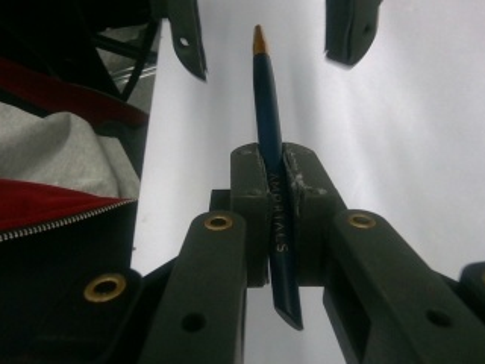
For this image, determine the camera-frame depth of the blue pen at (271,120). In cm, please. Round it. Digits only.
11
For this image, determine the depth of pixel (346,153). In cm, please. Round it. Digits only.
19
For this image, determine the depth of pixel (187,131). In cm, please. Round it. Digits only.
24
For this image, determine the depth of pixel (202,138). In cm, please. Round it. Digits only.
23
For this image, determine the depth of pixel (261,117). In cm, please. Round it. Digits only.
11
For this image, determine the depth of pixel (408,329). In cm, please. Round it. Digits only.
5
